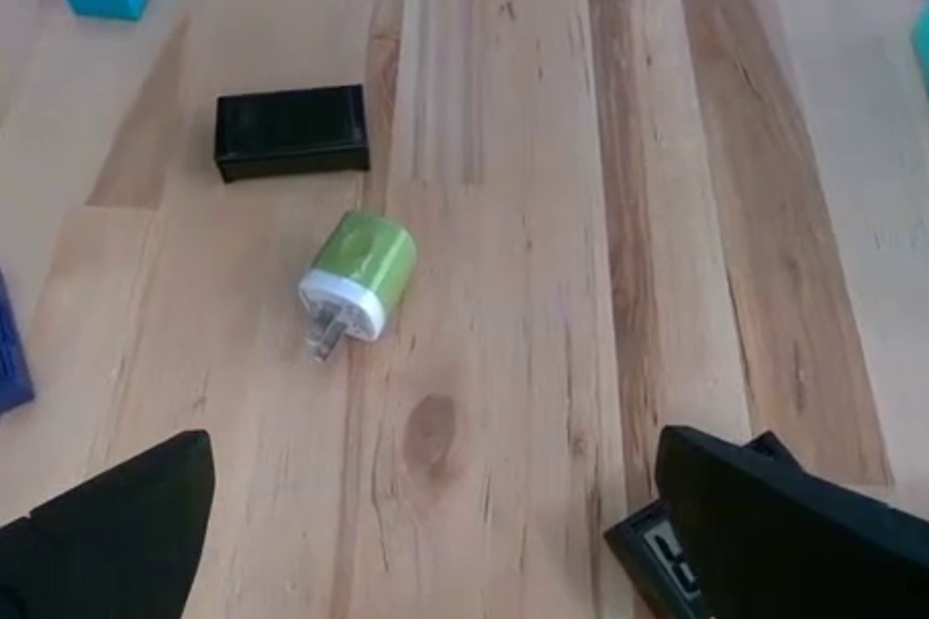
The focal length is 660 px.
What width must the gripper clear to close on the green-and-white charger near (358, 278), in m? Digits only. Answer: 0.032
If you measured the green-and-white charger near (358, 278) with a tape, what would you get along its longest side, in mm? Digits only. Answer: 54
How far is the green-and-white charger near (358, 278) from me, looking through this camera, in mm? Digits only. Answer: 222
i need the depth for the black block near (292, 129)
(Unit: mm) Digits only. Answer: 268
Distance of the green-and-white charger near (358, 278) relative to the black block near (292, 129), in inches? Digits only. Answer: 3.3
